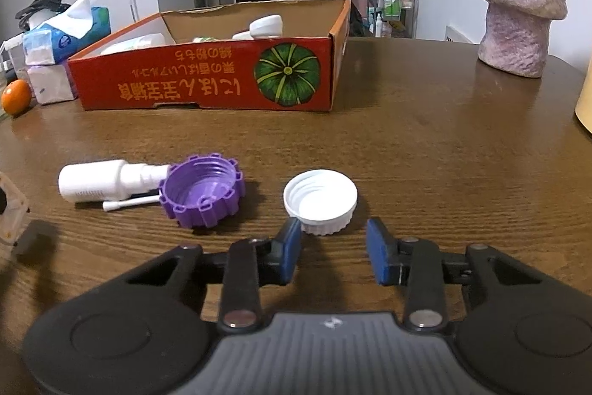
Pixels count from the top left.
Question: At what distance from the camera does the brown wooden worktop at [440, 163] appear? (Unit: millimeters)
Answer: Around 226 mm.

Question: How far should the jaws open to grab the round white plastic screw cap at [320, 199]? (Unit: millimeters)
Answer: Around 38 mm.

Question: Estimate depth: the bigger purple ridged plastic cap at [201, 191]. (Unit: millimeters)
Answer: Around 194 mm.

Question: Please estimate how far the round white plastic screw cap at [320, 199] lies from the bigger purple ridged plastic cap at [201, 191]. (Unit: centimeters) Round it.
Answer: Around 9 cm.

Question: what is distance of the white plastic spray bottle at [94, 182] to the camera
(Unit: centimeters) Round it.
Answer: Around 17 cm.

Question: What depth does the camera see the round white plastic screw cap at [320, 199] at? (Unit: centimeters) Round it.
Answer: Around 16 cm.

